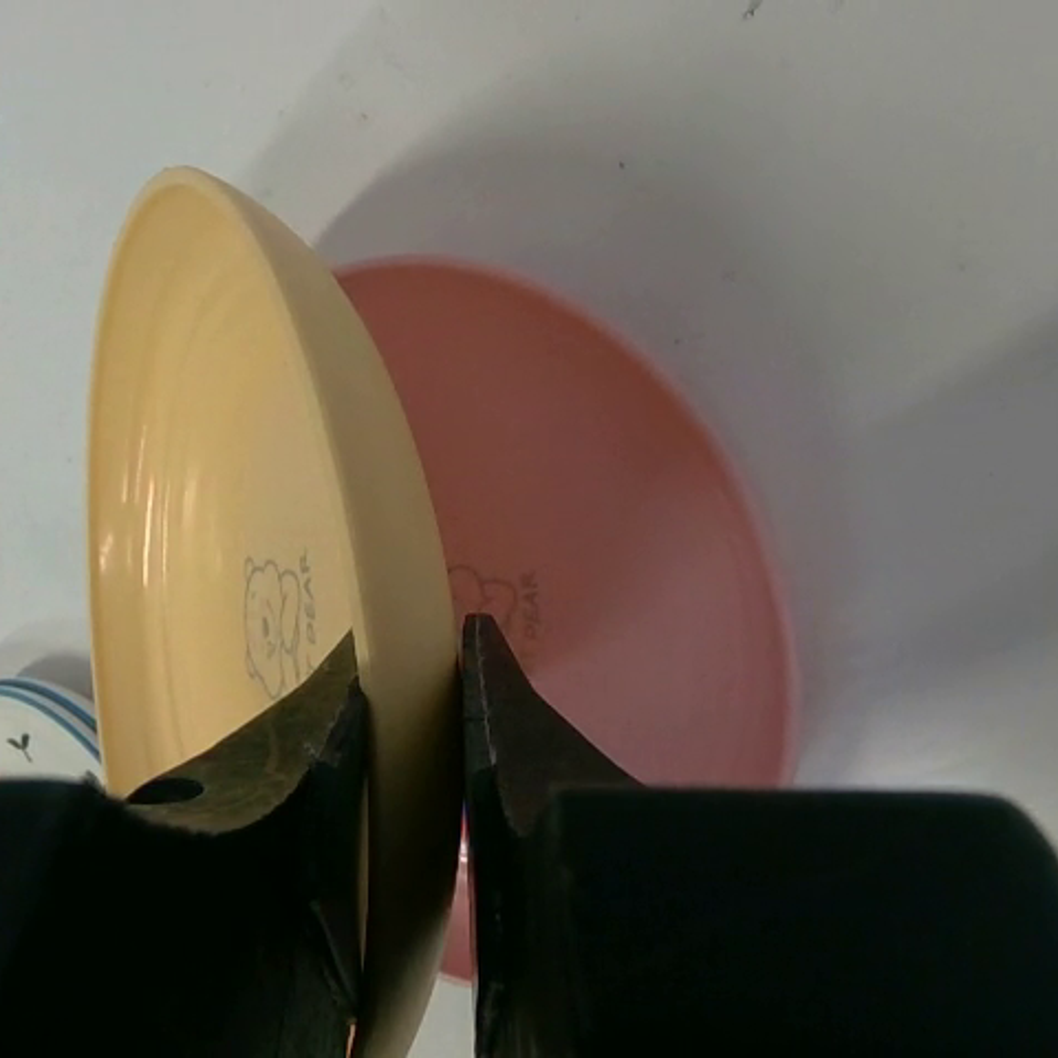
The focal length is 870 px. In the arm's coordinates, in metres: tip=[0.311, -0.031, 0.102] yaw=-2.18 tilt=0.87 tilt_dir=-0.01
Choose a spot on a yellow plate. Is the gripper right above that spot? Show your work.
Yellow plate: pixel (263, 527)
Going straight down, the gripper lands at: (626, 547)
Offset right in the picture ≈ -0.069 m
Offset up in the picture ≈ 0.007 m
Picture right, in the arm's axes = (cos(yaw), sin(yaw)) = (cos(-2.18), sin(-2.18)) = (-0.572, -0.820)
Picture up, in the arm's axes = (-sin(yaw), cos(yaw)) = (0.820, -0.572)
Move = offset right · picture right + offset up · picture up = -0.069 · (-0.572, -0.820) + 0.007 · (0.820, -0.572) = (0.045, 0.053) m
Target = tip + move = (0.311, -0.031) + (0.045, 0.053) = (0.356, 0.022) m
Distance to move = √(0.045² + 0.053²) = 0.070 m
Lined up (within 0.02 m)? 0.070 ≥ 0.02, so no
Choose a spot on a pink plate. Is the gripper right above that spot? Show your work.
Pink plate: pixel (598, 527)
Going straight down, the gripper lands at: (626, 547)
Offset right in the picture ≈ -0.008 m
Offset up in the picture ≈ 0.004 m
Picture right, in the arm's axes = (cos(yaw), sin(yaw)) = (cos(-2.18), sin(-2.18)) = (-0.572, -0.820)
Picture up, in the arm's axes = (-sin(yaw), cos(yaw)) = (0.820, -0.572)
Move = offset right · picture right + offset up · picture up = -0.008 · (-0.572, -0.820) + 0.004 · (0.820, -0.572) = (0.008, 0.004) m
Target = tip + move = (0.311, -0.031) + (0.008, 0.004) = (0.319, -0.027) m
Distance to move = √(0.008² + 0.004²) = 0.009 m
Lined up (within 0.02 m)? 0.009 < 0.02, so yes
